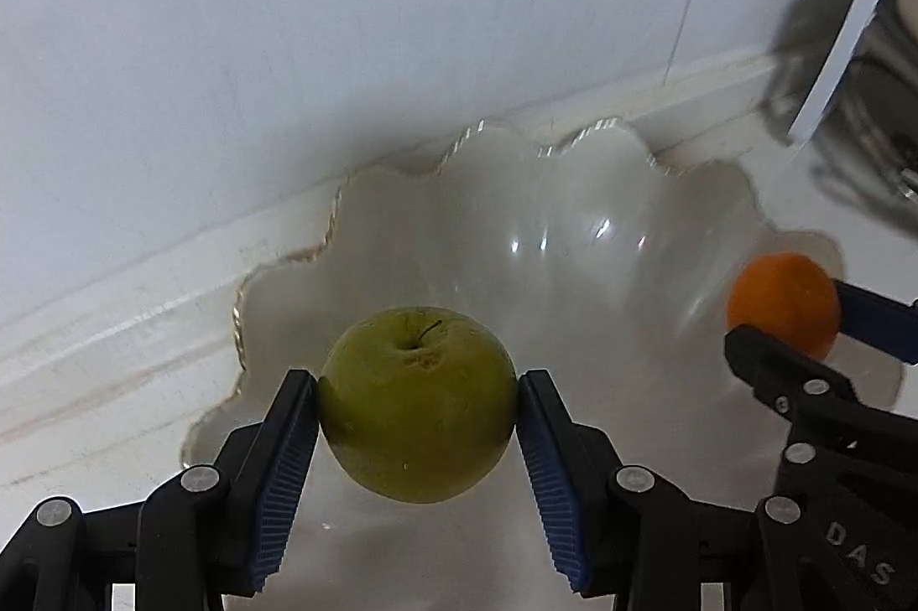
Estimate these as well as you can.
**narrower than 0.02 m, the green apple near column 414, row 401? Answer yes or no.**
no

